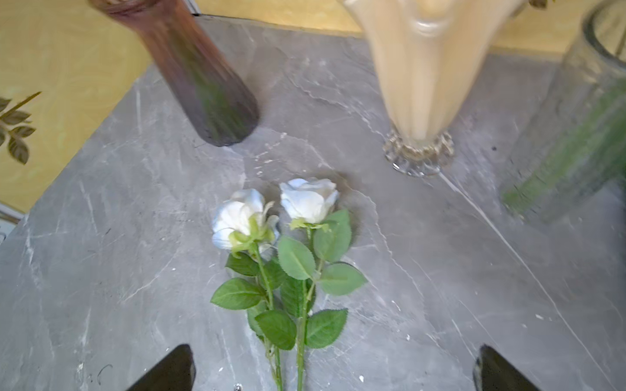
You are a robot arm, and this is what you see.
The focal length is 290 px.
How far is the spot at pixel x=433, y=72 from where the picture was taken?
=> 220 millimeters
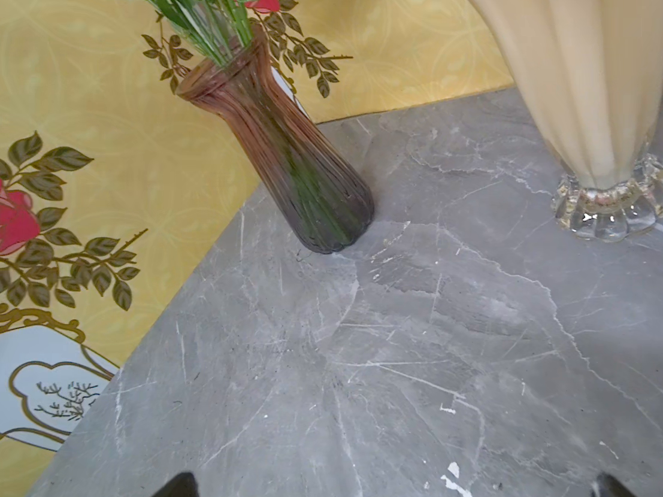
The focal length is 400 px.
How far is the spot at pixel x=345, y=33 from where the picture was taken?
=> 619 millimeters
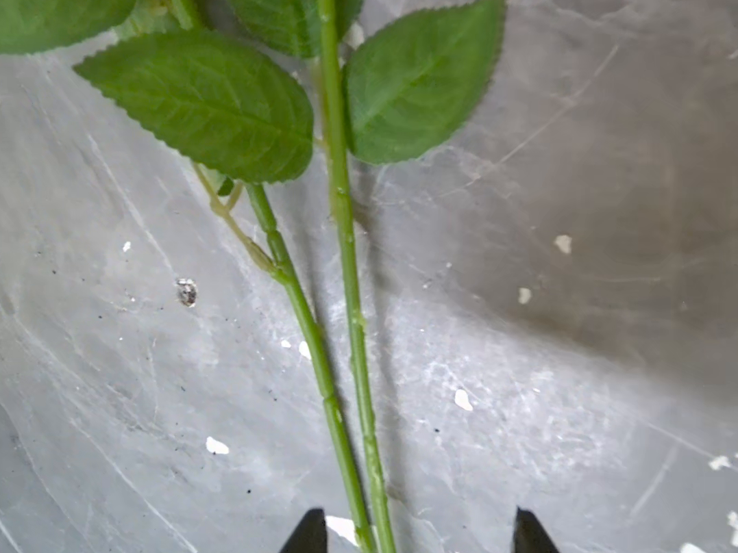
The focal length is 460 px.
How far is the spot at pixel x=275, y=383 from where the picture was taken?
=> 171 millimeters
